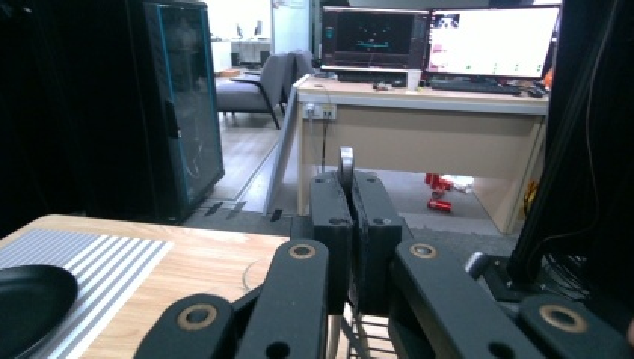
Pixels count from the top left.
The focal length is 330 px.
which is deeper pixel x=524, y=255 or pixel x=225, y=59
Pixel x=225, y=59 is further away.

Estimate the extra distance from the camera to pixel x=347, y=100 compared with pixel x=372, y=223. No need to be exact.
Roughly 1.6 m farther from the camera.

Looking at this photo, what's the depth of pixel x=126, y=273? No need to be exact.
I'd say 0.5 m.

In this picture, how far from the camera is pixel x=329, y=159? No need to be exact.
Its depth is about 1.8 m.

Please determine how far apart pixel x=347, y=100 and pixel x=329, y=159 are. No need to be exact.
Close to 0.3 m.

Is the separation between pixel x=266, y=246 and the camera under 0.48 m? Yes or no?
no

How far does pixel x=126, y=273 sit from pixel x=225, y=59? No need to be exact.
Looks like 4.8 m.

